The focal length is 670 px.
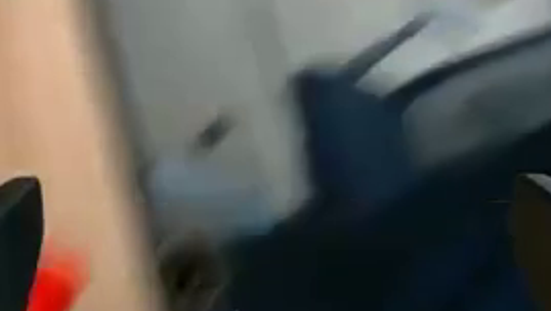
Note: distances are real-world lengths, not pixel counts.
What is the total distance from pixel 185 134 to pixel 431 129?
0.67 metres

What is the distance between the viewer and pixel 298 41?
2614 mm

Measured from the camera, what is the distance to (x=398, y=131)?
167.2 cm

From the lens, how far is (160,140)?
1786 millimetres

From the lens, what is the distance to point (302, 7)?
276.9cm

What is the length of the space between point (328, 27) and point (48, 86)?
99.57 inches

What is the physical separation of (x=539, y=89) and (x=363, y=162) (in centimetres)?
44.0

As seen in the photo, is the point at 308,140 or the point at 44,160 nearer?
the point at 44,160

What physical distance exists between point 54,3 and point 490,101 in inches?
51.16

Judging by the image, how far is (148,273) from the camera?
0.45m

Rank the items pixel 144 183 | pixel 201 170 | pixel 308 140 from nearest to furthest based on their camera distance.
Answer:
1. pixel 144 183
2. pixel 308 140
3. pixel 201 170

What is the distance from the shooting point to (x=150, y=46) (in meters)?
1.89

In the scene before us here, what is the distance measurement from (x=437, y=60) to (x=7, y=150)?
1465 mm

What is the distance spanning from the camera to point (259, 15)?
2.45m

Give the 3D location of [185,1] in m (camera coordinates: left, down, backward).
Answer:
(0.296, -0.505, -2.112)

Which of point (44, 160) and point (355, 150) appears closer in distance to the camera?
point (44, 160)

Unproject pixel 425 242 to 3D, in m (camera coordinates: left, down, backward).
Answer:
(-0.206, 0.119, -0.966)

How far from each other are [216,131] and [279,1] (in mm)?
857

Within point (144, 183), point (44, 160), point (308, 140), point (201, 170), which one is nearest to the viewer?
point (44, 160)

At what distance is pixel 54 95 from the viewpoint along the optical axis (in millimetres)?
441

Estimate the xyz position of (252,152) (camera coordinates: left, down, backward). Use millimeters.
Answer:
(75, -14, -2083)

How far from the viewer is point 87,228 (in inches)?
16.70
